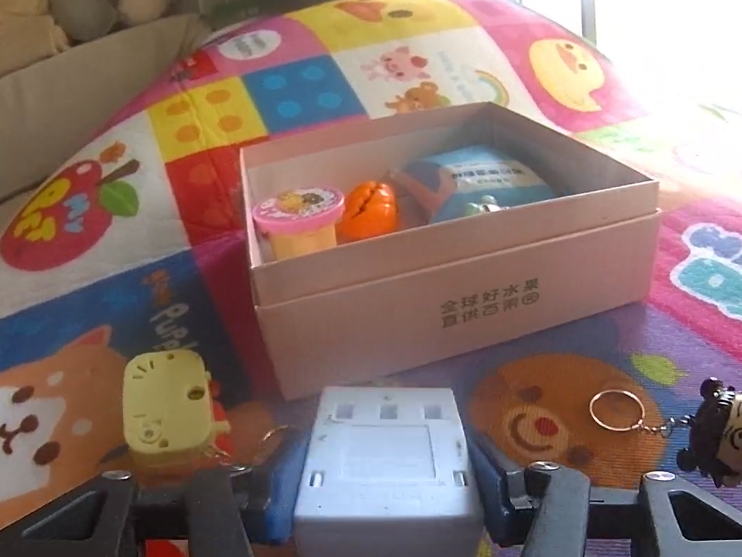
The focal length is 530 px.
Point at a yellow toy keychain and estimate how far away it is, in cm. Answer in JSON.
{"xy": [166, 414], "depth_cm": 20.4}
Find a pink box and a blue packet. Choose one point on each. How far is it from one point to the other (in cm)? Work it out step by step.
Pink box: at (455, 301), depth ≈ 23.0 cm
Blue packet: at (479, 180), depth ≈ 31.4 cm
Gap across the image ≈ 8.1 cm
Depth gap = 31.4 - 23.0 = 8.4 cm
Straight-line distance = sqrt(gap across the image^2 + depth gap^2) = sqrt(8.1^2 + 8.4^2) = 11.7 cm
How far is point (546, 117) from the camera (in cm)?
54.9
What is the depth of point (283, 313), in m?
0.211
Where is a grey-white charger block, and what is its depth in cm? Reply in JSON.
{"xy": [389, 471], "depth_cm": 12.7}
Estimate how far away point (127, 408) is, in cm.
20.2
